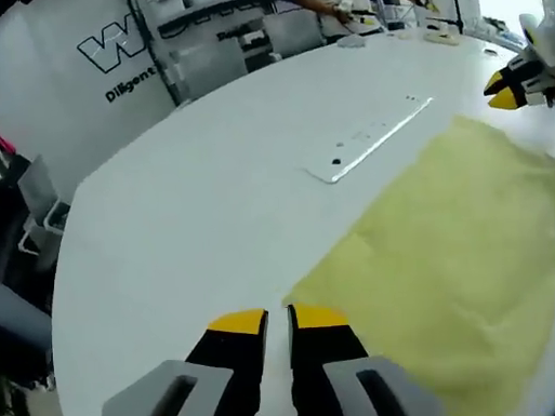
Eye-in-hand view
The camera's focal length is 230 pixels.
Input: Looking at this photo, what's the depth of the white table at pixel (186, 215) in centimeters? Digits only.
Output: 26.4
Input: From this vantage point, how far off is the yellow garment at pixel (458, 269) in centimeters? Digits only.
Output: 13.0
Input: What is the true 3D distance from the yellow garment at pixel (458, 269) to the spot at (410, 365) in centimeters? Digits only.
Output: 8.1
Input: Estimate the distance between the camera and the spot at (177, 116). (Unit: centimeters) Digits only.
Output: 59.6
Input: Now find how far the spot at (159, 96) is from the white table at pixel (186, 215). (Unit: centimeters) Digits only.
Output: 217.9
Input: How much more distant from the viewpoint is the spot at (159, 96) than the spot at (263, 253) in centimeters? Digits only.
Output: 163.8
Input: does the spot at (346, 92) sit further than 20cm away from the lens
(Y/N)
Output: Y.
